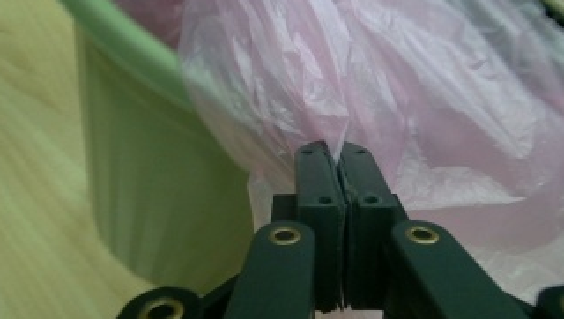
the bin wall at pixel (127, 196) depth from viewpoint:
205 millimetres
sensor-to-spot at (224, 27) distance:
121 millimetres
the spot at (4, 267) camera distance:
237 millimetres
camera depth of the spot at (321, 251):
78 millimetres
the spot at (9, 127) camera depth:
292 millimetres
